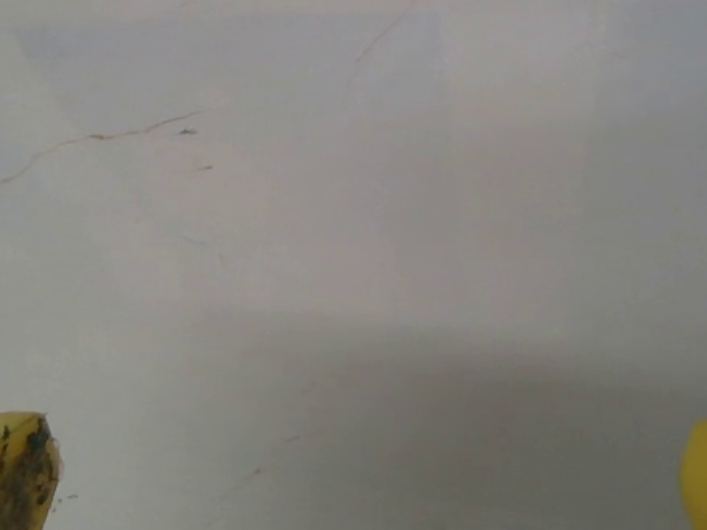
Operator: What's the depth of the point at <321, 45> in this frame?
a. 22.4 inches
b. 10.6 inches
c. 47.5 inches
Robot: b.
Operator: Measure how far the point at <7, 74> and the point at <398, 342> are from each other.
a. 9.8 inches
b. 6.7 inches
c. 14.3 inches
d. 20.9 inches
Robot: a.
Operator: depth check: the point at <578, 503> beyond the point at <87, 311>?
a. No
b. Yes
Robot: a.
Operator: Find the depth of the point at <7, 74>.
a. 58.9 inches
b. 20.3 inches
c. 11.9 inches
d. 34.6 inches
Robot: c.
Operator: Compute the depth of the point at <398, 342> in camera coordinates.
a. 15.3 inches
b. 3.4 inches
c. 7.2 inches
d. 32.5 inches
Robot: c.
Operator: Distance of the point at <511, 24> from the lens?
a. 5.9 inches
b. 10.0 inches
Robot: b.
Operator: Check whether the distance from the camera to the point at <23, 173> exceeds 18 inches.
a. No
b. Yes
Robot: a.
